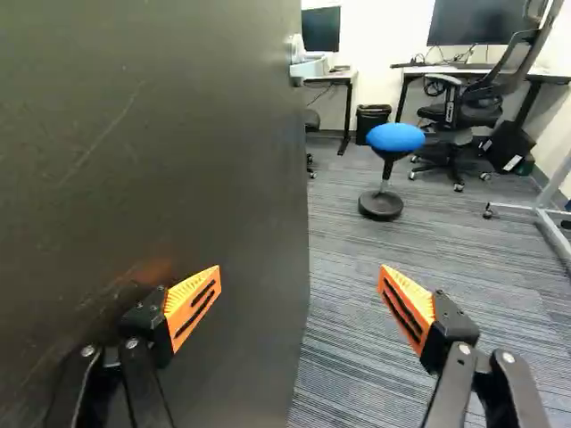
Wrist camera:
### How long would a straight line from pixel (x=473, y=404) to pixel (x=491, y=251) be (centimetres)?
Approx. 88.8 cm.

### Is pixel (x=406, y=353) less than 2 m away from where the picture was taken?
Yes.

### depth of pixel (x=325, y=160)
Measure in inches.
Approx. 93.3 in.

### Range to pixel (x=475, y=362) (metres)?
Approx. 0.097 m.

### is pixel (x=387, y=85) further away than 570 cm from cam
No.

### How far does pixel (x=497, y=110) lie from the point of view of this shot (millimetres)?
Approx. 1514 mm.

